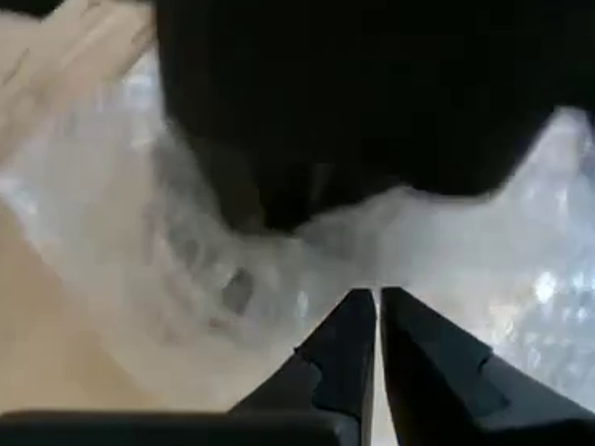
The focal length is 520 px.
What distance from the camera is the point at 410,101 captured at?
7.0 centimetres

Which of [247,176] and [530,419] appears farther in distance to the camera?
[247,176]

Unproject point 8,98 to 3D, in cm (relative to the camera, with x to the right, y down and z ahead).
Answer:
(-14.6, -6.3, 26.5)

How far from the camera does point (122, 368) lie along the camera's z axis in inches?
8.69

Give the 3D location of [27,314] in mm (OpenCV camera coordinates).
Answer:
(-112, 38, 218)

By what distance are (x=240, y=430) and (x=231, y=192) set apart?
0.110 metres

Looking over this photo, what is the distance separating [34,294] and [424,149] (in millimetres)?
201

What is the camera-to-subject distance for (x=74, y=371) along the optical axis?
0.699 ft

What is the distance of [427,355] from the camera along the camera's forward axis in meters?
0.073

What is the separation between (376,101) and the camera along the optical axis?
7.1 centimetres

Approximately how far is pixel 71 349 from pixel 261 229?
120mm

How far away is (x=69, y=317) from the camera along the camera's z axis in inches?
8.79

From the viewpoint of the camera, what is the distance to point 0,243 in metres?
0.228

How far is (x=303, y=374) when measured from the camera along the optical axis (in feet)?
0.223

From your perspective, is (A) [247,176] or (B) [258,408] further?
(A) [247,176]

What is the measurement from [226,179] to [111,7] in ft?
0.773

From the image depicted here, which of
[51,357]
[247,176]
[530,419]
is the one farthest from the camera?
[51,357]

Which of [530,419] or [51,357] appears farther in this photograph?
[51,357]

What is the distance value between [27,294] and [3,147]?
7.6cm

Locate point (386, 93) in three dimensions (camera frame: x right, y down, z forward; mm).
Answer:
(12, -17, 70)

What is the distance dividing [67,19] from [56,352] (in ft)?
0.642

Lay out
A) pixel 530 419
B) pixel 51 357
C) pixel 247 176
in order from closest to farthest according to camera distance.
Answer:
1. pixel 530 419
2. pixel 247 176
3. pixel 51 357

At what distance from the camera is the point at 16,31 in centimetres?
28.6
